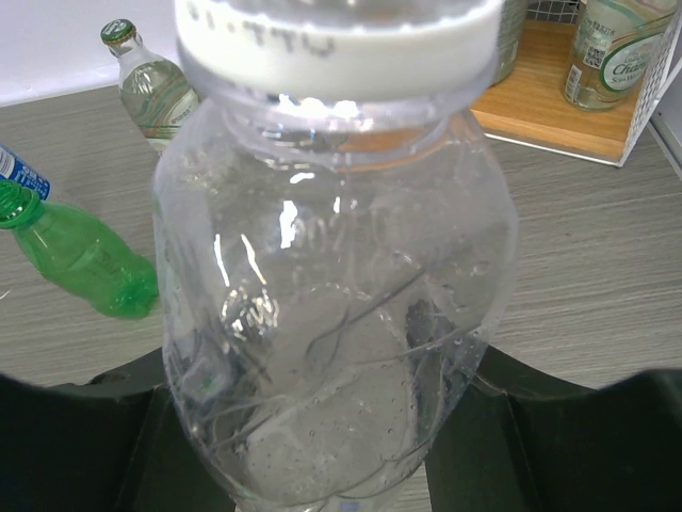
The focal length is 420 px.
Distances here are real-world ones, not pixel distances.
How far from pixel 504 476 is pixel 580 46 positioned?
16.76 inches

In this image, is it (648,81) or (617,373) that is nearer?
(617,373)

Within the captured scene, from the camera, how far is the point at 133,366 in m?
0.084

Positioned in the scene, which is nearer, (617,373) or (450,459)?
(450,459)

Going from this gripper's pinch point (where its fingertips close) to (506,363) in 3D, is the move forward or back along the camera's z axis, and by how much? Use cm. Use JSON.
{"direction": "back", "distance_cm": 6.3}

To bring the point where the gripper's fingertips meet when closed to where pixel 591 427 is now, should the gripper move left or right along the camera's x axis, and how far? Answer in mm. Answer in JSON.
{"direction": "right", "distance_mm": 29}

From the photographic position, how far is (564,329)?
1.061 feet

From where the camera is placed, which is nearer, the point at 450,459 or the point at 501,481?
the point at 501,481

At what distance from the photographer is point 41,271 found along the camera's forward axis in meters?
0.301

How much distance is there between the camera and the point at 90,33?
564mm

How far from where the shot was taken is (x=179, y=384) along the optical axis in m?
0.075

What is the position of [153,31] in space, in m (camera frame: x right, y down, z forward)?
(-0.259, -0.307, 0.566)

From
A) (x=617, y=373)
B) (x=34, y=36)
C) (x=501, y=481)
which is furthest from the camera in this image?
(x=34, y=36)

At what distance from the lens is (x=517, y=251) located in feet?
1.191

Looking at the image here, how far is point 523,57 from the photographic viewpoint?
465mm

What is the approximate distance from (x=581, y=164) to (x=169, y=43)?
1.804ft

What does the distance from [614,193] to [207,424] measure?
0.409 meters

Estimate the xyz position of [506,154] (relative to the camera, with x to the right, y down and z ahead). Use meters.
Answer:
(0.164, -0.102, 0.416)

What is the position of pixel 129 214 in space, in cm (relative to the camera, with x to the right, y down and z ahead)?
(-23.4, -4.5, 45.5)

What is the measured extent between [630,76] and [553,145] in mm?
81

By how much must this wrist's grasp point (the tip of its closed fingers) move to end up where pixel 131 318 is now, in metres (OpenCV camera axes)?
(-0.192, 0.040, 0.233)

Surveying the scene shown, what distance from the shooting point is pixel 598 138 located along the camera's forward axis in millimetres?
393

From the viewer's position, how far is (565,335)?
1.051 feet

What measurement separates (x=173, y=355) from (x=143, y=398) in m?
0.029

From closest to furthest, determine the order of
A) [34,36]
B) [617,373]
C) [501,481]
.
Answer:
1. [501,481]
2. [617,373]
3. [34,36]

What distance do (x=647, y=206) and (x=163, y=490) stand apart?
428mm

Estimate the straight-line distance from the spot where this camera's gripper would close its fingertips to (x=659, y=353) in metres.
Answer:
0.287
